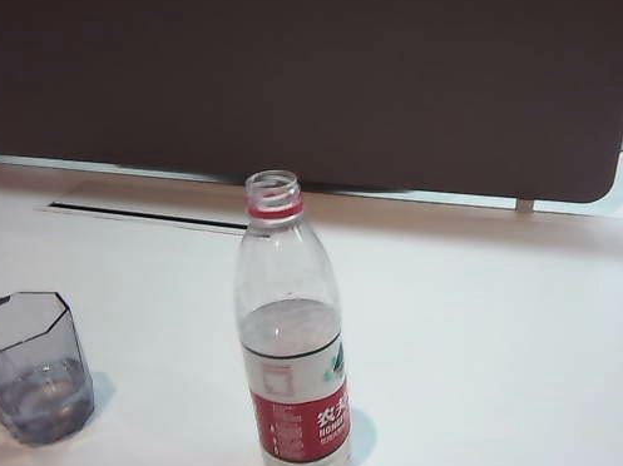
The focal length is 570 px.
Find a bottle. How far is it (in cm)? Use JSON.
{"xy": [286, 292], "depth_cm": 31.8}
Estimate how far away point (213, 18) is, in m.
0.741
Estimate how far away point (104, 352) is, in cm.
55.8
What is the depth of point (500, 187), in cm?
75.3
